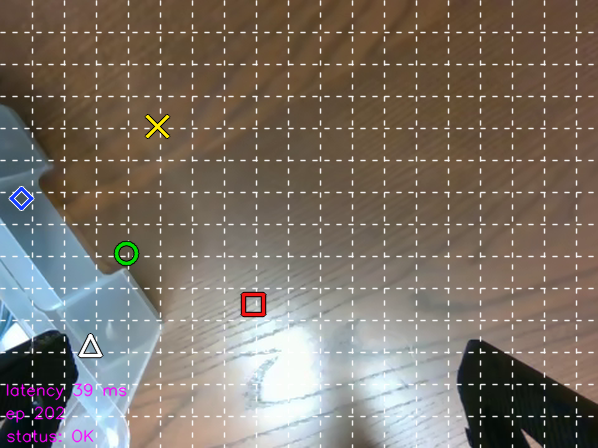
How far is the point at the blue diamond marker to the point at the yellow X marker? about 117 mm
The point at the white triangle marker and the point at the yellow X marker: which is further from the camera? the point at the yellow X marker
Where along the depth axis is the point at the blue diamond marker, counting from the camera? about 288 mm
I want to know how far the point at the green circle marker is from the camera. about 330 mm
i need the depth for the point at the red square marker about 339 mm
